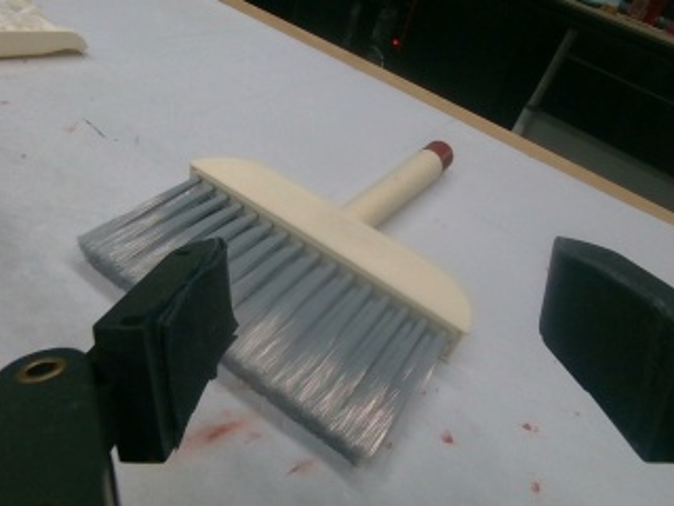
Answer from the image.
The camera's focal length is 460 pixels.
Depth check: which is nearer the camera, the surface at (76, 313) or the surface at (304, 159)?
The surface at (76, 313).
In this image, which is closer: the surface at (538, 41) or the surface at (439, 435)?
The surface at (439, 435).
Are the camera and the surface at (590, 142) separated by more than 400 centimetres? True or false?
False.
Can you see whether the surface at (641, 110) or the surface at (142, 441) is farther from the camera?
The surface at (641, 110).
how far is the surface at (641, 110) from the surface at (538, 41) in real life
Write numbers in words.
Forty centimetres.
